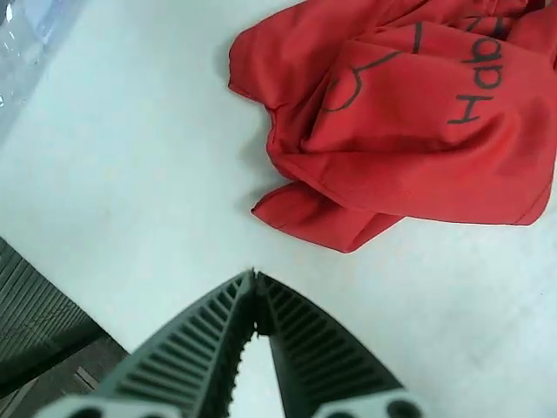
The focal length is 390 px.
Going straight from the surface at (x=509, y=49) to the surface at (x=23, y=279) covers 123.8 centimeters.
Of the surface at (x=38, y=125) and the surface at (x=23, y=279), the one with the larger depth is the surface at (x=23, y=279).
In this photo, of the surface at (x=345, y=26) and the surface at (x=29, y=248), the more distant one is the surface at (x=29, y=248).
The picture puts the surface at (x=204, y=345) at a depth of 9.2 centimeters.
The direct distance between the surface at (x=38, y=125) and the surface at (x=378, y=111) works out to 23.2 centimeters.
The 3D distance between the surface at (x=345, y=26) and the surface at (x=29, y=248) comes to 26.4 centimeters.
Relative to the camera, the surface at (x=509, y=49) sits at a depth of 18.2 centimeters.
